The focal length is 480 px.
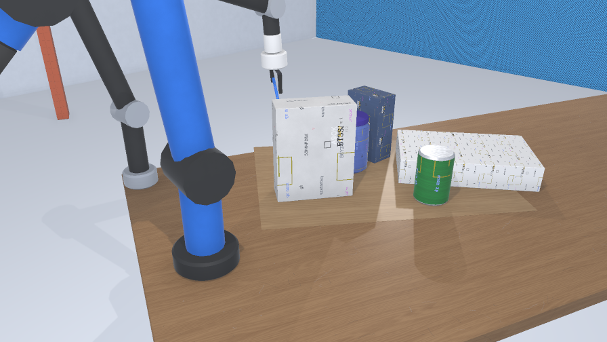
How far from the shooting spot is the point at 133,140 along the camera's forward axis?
1.032 m

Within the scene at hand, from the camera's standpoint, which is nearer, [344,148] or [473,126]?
[344,148]

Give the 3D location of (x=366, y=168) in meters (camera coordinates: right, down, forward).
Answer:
(0.154, -0.006, 1.169)

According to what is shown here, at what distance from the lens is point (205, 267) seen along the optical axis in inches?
30.45

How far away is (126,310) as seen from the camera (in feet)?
5.293

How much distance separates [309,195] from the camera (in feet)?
3.367

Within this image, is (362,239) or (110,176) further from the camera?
(110,176)

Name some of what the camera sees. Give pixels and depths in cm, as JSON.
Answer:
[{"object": "can", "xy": [433, 174], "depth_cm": 97.3}, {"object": "box", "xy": [378, 119], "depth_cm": 114.4}]

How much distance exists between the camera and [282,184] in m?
1.003

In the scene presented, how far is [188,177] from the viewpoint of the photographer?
0.701 meters

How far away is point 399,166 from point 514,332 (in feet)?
1.537

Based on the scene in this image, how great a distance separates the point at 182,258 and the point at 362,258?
30.5 centimetres

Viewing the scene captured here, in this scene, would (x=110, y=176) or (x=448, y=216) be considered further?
(x=110, y=176)

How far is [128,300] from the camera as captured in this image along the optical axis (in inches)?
65.28

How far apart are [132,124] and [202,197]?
0.371m

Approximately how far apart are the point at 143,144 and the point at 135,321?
0.773 m

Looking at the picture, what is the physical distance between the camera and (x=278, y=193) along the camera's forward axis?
101.1 centimetres

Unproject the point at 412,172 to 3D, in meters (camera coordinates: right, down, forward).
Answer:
(0.246, 0.002, 1.083)
